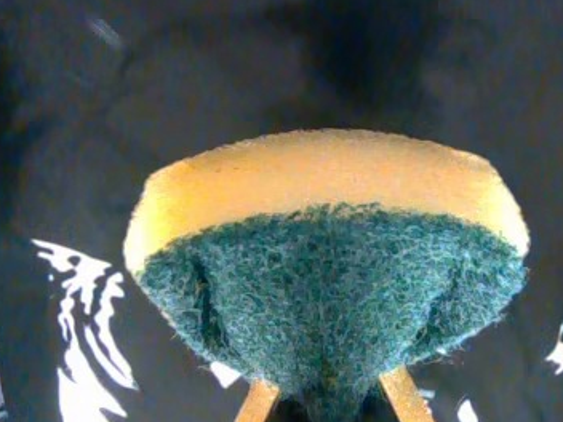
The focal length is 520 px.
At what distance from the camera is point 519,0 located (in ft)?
0.329

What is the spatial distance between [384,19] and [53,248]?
96 millimetres

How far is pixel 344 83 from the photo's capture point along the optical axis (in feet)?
0.364

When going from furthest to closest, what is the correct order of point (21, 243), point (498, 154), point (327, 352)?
1. point (21, 243)
2. point (498, 154)
3. point (327, 352)

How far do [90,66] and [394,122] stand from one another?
68 millimetres

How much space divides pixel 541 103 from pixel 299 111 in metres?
0.052

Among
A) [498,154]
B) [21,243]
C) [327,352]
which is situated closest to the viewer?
[327,352]

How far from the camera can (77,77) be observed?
12.0cm

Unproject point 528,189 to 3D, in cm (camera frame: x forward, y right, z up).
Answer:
(11.2, 5.6, 0.5)

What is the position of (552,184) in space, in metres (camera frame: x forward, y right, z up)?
(0.111, 0.061, 0.006)

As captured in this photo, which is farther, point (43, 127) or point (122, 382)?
point (122, 382)

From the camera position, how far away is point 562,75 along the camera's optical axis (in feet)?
0.339

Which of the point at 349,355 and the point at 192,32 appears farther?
the point at 192,32

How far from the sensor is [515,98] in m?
0.106

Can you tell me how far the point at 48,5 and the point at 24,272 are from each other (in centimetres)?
6.5

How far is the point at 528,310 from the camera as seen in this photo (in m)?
0.121

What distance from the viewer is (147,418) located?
14.8 centimetres

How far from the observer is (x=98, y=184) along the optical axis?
12.7 cm

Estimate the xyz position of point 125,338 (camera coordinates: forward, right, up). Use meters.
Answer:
(0.140, -0.040, -0.033)

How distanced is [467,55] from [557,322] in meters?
0.069

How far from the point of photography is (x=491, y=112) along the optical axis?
108 millimetres

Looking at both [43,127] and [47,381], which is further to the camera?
[47,381]
